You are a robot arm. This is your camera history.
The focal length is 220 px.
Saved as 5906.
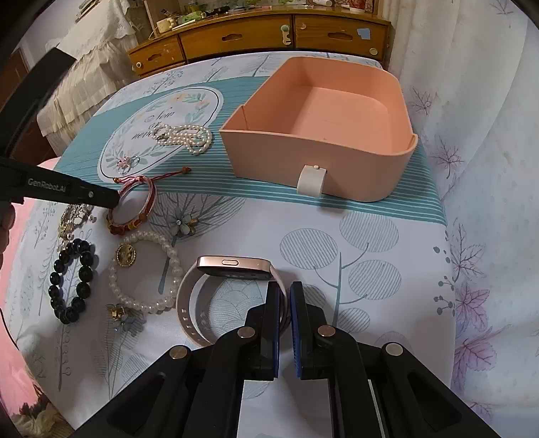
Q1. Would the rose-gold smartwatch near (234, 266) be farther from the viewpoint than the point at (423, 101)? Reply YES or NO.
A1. NO

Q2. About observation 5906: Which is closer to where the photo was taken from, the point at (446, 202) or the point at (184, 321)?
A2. the point at (184, 321)

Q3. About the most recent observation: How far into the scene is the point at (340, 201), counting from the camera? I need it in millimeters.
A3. approximately 156 millimeters

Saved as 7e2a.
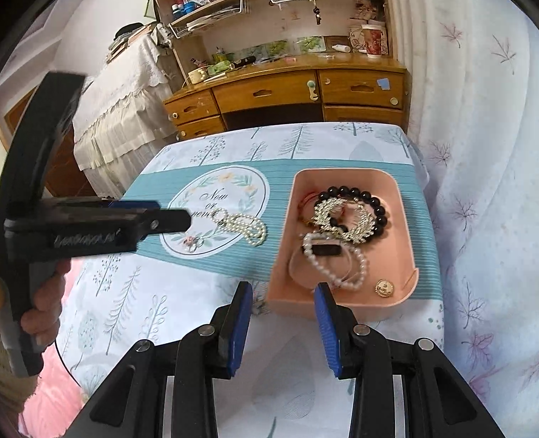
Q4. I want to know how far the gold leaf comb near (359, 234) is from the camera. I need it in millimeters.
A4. approximately 224 millimeters

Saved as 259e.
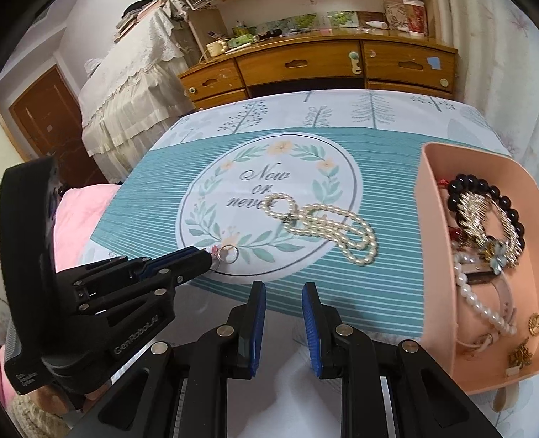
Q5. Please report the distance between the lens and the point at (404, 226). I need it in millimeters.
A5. approximately 150 millimeters

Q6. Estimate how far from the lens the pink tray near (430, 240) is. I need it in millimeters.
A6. approximately 116 millimeters

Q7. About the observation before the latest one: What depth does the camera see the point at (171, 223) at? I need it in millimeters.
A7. approximately 153 millimeters

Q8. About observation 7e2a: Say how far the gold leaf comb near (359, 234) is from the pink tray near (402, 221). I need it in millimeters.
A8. approximately 51 millimeters

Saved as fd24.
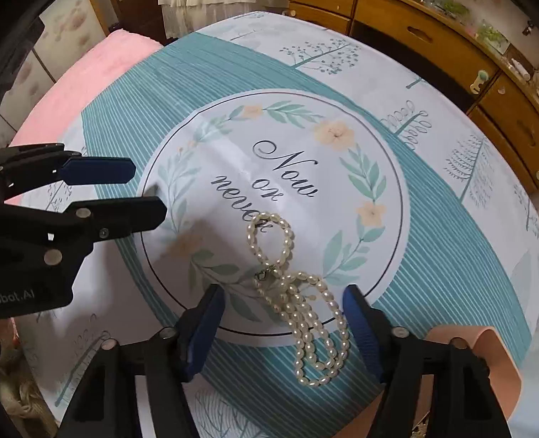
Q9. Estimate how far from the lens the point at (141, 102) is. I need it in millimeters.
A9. approximately 218 millimeters

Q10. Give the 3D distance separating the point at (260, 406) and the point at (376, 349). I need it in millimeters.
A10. approximately 103 millimeters

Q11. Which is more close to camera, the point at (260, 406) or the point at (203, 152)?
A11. the point at (260, 406)

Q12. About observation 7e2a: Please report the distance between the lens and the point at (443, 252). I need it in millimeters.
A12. approximately 428 millimeters

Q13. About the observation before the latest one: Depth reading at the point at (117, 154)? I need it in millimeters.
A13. approximately 1405 millimeters

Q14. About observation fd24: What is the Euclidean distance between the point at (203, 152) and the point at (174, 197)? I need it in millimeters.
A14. approximately 45 millimeters

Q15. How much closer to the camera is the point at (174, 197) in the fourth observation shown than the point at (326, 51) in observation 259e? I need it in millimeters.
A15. 428 millimeters

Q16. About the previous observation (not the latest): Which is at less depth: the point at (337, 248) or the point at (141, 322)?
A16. the point at (141, 322)

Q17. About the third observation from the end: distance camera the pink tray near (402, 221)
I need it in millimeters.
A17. approximately 202 millimeters

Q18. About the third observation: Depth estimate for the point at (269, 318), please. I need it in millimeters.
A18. approximately 141 millimeters

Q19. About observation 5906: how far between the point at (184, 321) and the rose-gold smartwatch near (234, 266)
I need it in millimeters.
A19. approximately 53 millimeters

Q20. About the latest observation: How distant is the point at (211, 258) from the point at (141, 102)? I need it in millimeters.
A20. approximately 232 millimeters

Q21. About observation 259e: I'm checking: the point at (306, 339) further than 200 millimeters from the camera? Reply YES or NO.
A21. NO

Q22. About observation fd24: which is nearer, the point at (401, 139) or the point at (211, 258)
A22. the point at (211, 258)

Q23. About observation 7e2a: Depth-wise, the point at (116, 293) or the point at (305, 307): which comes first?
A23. the point at (305, 307)

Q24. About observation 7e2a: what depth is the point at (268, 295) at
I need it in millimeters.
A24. approximately 179 millimeters

